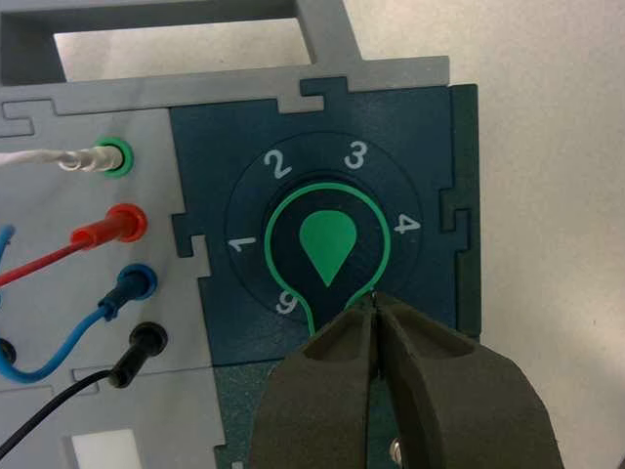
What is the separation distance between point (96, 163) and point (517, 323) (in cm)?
25.3

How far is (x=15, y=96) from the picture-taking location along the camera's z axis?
153 millimetres

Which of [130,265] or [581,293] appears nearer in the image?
[130,265]

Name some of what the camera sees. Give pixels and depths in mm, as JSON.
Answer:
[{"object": "glossy green teardrop knob", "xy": [328, 241], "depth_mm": 146}]

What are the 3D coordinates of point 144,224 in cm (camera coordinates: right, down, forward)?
(-6.2, -0.4, 16.1)

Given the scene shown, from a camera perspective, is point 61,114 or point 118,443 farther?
point 118,443

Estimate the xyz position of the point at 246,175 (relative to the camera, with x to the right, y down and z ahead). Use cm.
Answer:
(-2.4, -2.2, 15.8)

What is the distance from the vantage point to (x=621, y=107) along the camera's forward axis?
0.240 meters

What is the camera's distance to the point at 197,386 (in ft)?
0.584

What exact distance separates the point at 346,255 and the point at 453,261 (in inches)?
1.86

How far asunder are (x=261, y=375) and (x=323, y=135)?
0.330ft

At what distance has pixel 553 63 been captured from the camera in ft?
0.770

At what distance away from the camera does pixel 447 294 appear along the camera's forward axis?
167 mm

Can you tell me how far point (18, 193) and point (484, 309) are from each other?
24.9 centimetres

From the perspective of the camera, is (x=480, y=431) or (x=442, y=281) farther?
(x=442, y=281)

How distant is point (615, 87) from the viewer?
238 millimetres

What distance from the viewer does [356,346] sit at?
0.315 feet

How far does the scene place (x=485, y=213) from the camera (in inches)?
9.93
